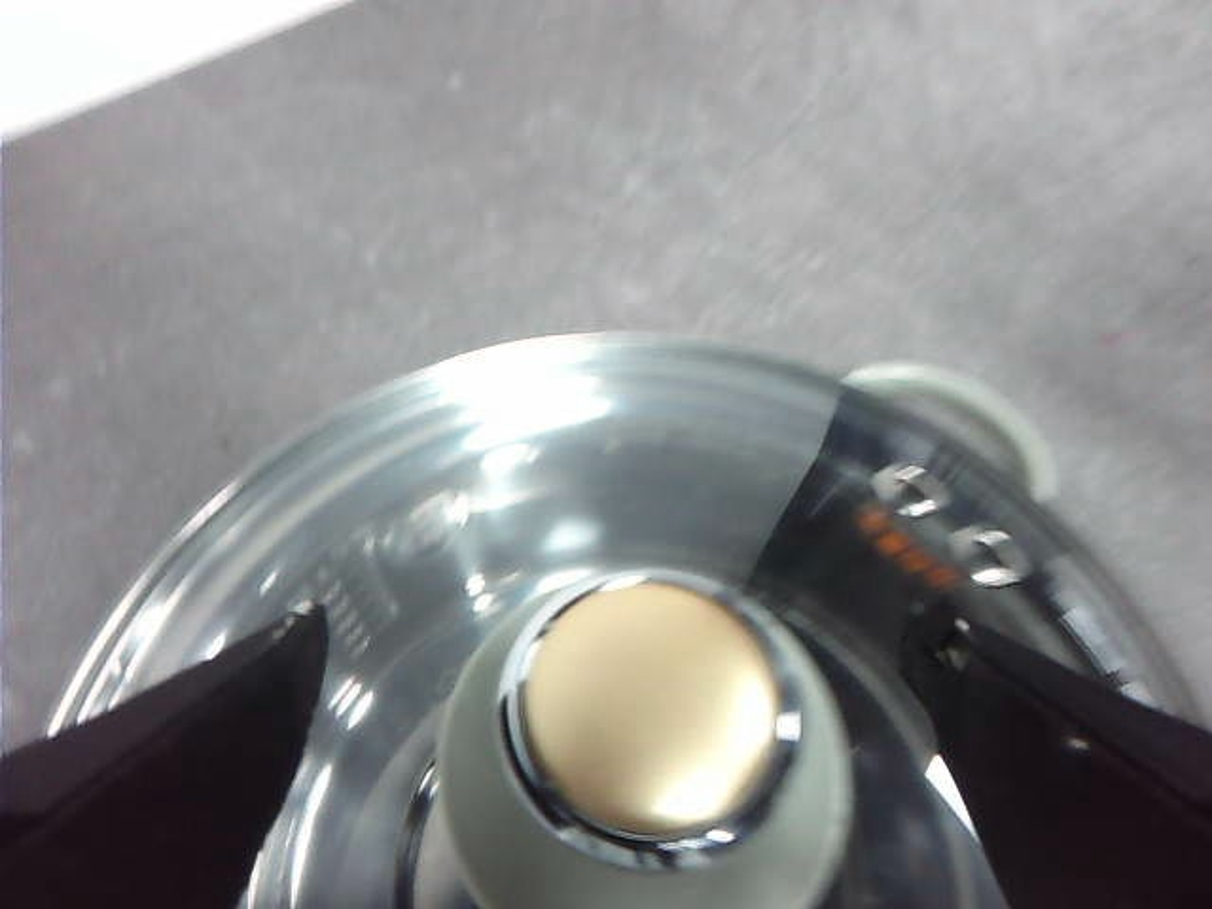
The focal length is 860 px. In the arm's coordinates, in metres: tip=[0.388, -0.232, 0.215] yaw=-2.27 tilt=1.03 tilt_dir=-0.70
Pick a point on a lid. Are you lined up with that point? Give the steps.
Lid: pixel (506, 474)
Going straight down, the gripper lands at: (620, 652)
Offset right in the image ≈ -0.033 m
Offset up in the image ≈ 0.090 m
Image right, in the arm's axes = (cos(yaw), sin(yaw)) = (cos(-2.27), sin(-2.27)) = (-0.644, -0.765)
Image up, in the arm's axes = (-sin(yaw), cos(yaw)) = (0.765, -0.644)
Move = offset right · image right + offset up · image up = -0.033 · (-0.644, -0.765) + 0.090 · (0.765, -0.644) = (0.090, -0.033) m
New position = tip + move = (0.388, -0.232) + (0.090, -0.033) = (0.478, -0.265) m
Length of the move = √(0.090² + (-0.033)²) = 0.096 m
Lined up (within 0.02 m)? 0.096 ≥ 0.02, so no
